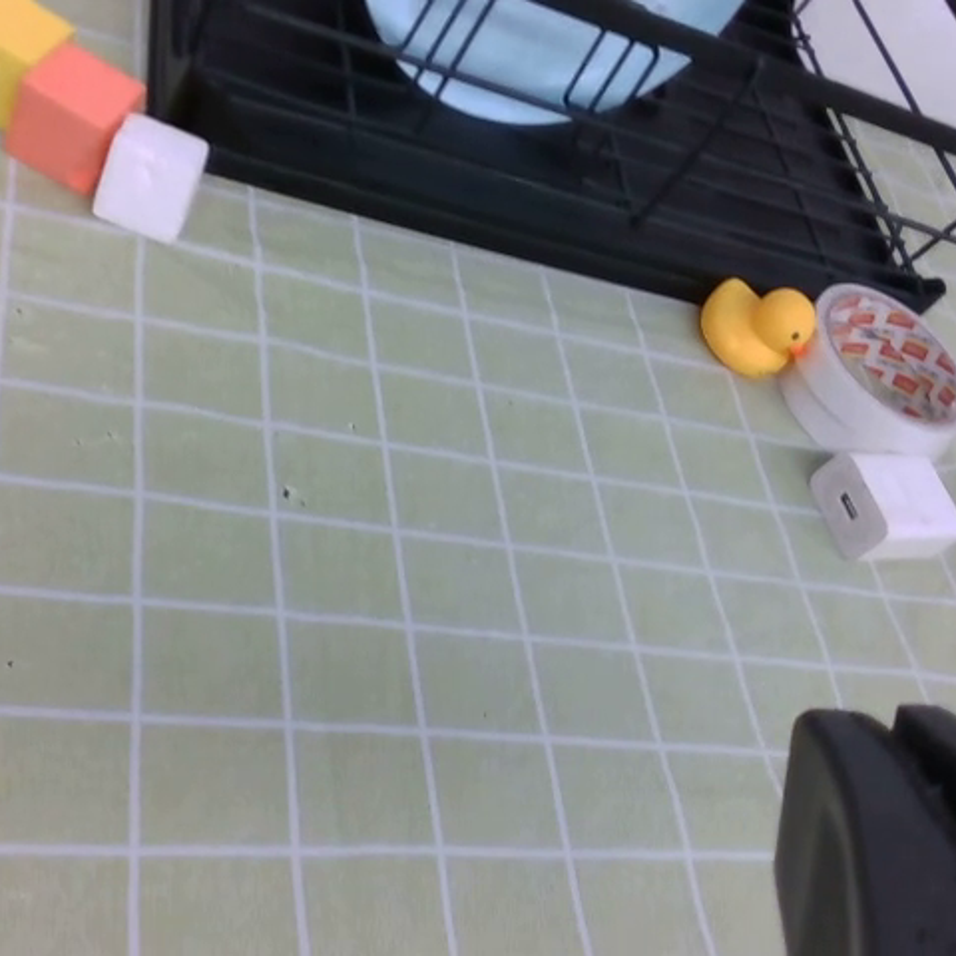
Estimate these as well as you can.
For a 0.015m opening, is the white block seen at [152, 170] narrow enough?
No

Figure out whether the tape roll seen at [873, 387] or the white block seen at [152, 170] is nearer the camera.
The white block

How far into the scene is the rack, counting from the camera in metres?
0.683m

